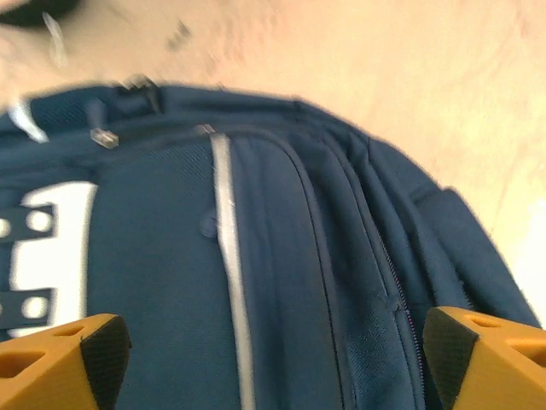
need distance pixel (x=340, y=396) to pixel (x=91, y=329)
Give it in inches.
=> Just about 4.7 inches.
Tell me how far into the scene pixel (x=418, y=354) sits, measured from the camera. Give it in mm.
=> 150 millimeters, roughly.
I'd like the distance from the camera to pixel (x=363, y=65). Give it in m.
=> About 0.259 meters from the camera.
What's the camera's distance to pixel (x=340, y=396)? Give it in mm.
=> 151 millimeters, roughly.
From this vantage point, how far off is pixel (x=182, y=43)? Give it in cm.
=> The camera is 31.1 centimeters from pixel (x=182, y=43).
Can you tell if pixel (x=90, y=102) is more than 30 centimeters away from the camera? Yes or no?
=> No.
